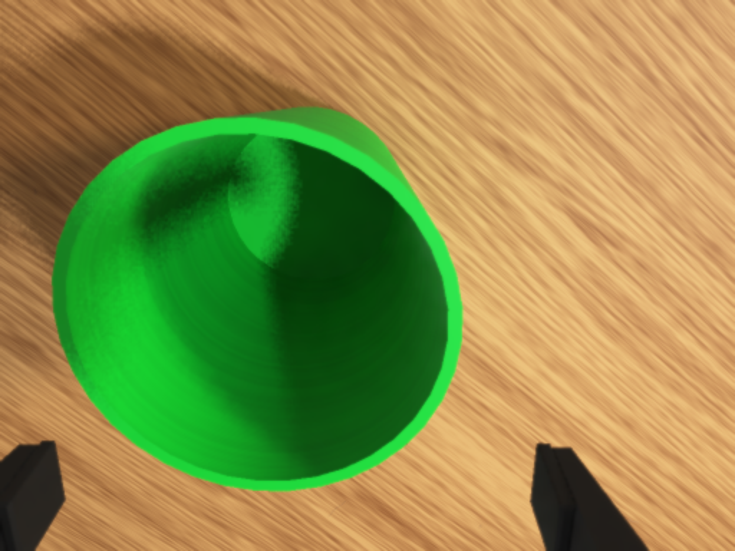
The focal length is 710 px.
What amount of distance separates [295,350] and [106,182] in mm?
85

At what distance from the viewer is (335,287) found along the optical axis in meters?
0.235

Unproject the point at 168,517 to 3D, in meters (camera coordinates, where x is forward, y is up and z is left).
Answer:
(0.291, -0.100, 0.082)

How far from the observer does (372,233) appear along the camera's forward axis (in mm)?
235

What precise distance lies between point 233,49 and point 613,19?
0.115 m

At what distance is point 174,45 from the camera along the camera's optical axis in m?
0.219

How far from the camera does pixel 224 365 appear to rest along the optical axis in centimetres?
19.4

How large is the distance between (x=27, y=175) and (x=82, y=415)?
0.312 feet

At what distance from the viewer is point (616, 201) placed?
0.756 ft

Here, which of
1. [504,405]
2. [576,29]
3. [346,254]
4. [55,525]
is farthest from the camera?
[55,525]

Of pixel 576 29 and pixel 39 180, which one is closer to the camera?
pixel 576 29

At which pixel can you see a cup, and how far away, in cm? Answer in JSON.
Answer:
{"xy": [259, 300], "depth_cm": 22.4}

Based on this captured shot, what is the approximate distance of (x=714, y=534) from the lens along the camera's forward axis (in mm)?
280

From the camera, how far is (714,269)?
0.237 meters

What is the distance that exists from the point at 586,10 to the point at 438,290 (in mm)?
109

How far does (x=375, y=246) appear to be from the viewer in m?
0.236

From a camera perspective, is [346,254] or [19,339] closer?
[346,254]

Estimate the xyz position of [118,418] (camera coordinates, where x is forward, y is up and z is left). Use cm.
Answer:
(16.0, -3.2, 5.6)
